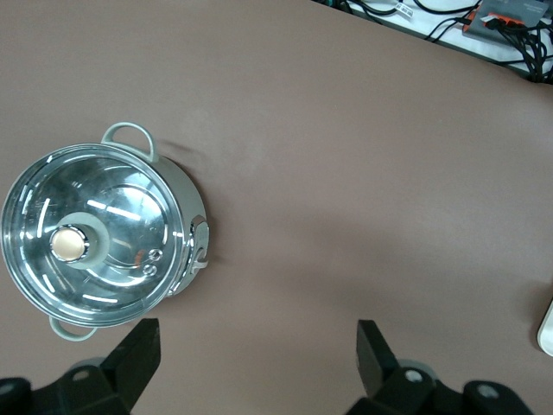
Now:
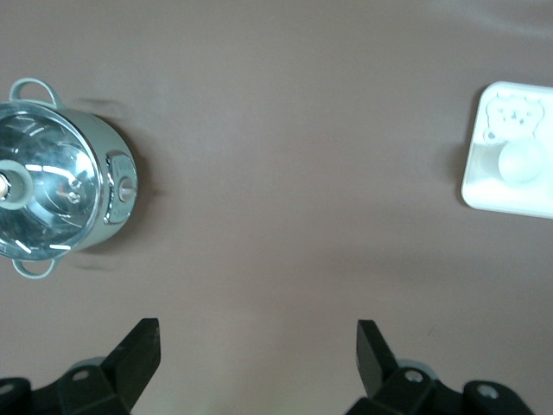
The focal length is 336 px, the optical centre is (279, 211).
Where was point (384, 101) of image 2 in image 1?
[481, 224]
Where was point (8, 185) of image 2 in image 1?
[85, 245]
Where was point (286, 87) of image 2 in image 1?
[385, 185]
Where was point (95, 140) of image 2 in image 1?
[183, 203]
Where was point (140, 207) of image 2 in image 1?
hidden
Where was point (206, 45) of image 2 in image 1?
[313, 120]
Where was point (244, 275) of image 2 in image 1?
[289, 367]
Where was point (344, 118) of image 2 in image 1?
[436, 230]
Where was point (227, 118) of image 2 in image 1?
[316, 201]
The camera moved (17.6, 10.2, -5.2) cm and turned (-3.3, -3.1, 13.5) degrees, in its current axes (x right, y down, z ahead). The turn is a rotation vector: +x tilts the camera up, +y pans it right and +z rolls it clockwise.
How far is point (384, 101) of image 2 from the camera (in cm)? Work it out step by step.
Match in image 1: (481, 224)
Lens distortion: small
With the camera's turn undone = (481, 224) rotated by (3.3, 3.1, -13.5) degrees = (502, 153)
Disparity in x = 502 - 384 = 118 px
Pixels from centre = 502 - 279 = 223 px
Depth = (focal length * move right - pixels from centre * move ahead) / disparity = (336 * 17.6 - 223 * (-5.2)) / 118 = (5913.6 - (-1159.6)) / 118 = 7073.2 / 118 = 59.9 cm
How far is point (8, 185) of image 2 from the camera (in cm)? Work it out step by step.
Match in image 1: (85, 245)
Lens distortion: small
With the camera's turn undone = (85, 245) rotated by (3.3, 3.1, -13.5) degrees = (120, 266)
Disparity in x = 120 - 8 = 112 px
Pixels from centre = 120 - 279 = -159 px
Depth = (focal length * move right - pixels from centre * move ahead) / disparity = (336 * 17.6 - (-159) * (-5.2)) / 112 = (5913.6 - 826.8) / 112 = 5086.8 / 112 = 45.4 cm
